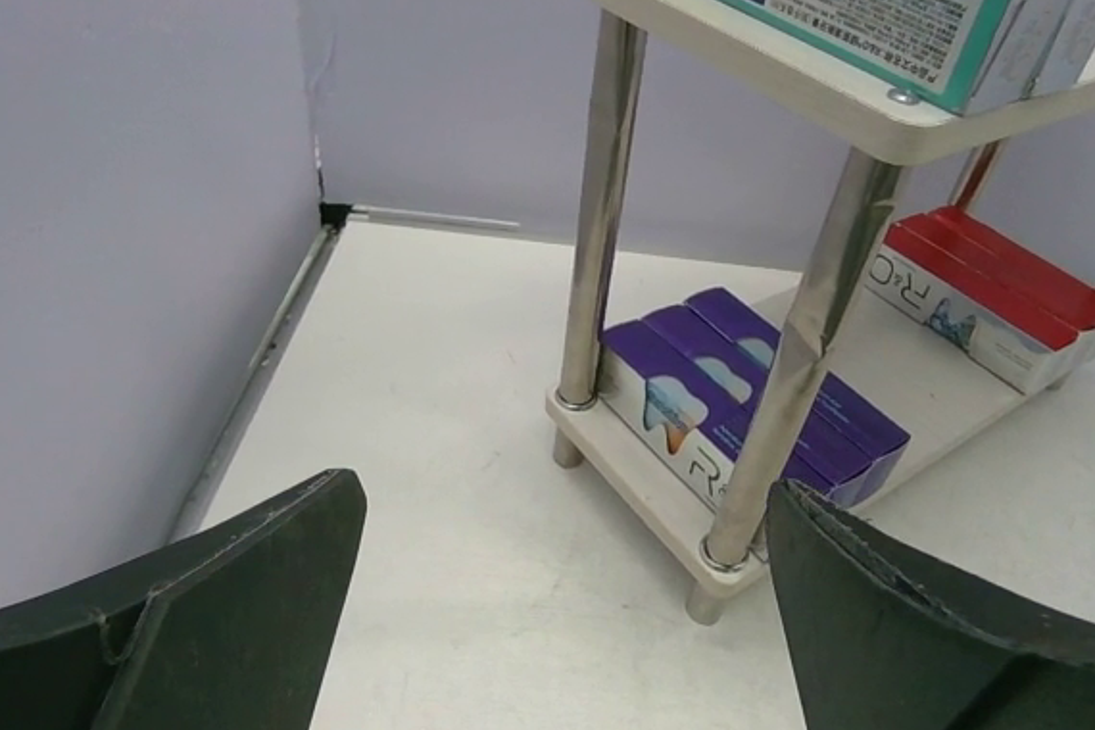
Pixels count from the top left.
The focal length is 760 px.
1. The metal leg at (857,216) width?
22 millimeters
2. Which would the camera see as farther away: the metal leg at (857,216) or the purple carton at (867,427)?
the purple carton
